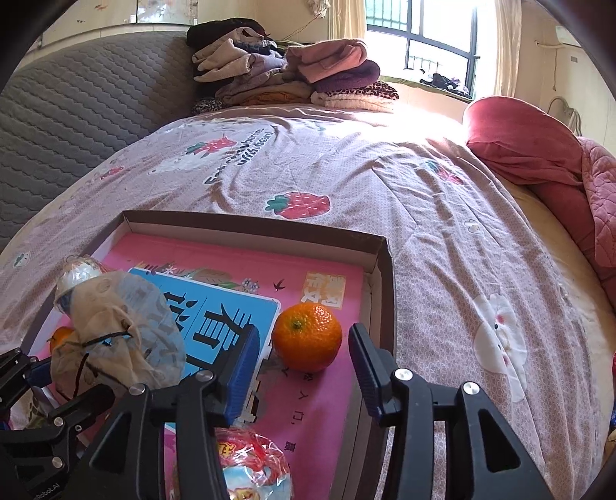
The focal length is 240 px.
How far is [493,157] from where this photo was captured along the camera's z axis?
1.325 ft

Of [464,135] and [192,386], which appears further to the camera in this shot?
[464,135]

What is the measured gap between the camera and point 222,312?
0.535 feet

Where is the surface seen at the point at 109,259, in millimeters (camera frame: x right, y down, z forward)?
(-227, -11, 203)

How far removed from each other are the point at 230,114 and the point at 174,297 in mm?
698

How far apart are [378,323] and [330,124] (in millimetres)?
516

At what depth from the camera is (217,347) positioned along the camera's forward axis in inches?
5.67

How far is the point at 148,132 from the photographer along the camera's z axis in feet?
2.285

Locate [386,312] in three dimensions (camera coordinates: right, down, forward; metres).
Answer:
(0.050, 0.027, 0.139)

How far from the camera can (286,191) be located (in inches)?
11.20

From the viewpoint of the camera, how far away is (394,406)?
6.4 cm

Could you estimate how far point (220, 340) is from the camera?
0.147 m

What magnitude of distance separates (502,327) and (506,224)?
7.67 inches

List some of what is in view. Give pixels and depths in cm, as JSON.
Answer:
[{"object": "red-and-blue wrapped packet", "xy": [254, 465], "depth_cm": 6.4}]

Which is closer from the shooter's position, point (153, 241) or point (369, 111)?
point (153, 241)

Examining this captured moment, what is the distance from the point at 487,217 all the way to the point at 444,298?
0.192 m

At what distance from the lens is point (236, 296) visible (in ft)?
0.568

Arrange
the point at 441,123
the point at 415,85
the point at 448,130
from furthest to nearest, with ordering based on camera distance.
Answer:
the point at 415,85 > the point at 441,123 > the point at 448,130
